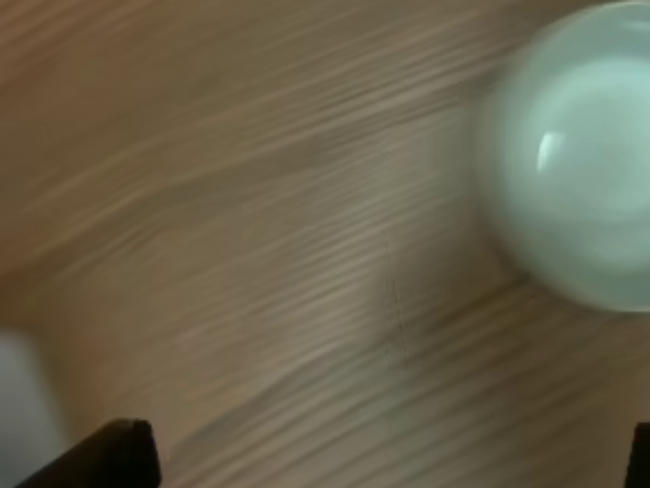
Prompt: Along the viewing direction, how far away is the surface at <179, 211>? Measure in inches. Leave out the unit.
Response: 14

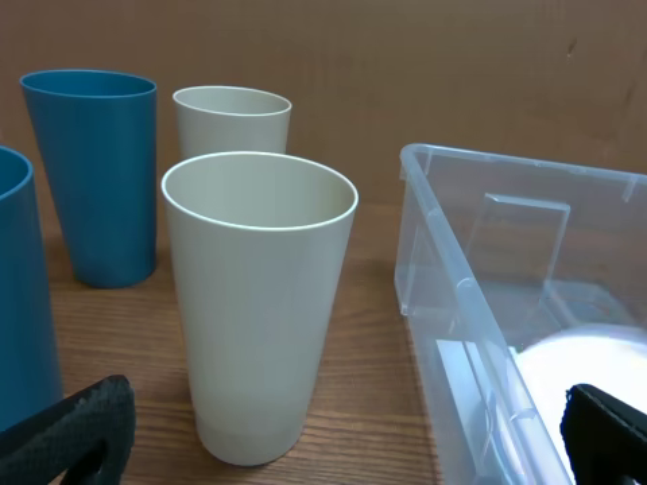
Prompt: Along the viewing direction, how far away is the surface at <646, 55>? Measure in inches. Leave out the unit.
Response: 20

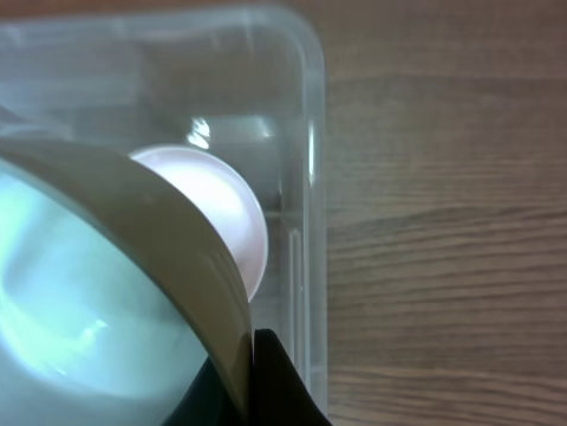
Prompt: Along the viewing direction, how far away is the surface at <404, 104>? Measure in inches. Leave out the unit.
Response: 12

